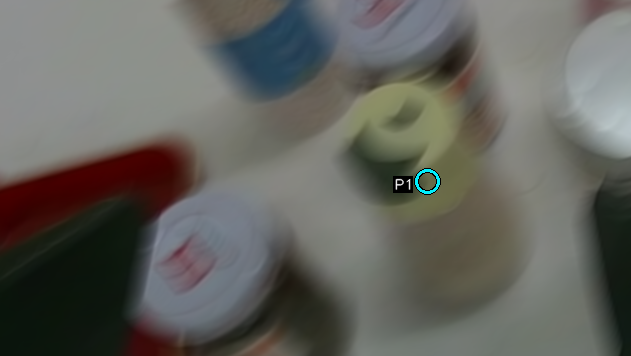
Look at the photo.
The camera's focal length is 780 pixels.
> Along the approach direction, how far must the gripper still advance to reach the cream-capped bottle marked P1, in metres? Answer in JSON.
{"value_m": 0.082}
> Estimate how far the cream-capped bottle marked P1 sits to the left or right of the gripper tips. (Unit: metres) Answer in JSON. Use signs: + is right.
{"right_m": 0.019}
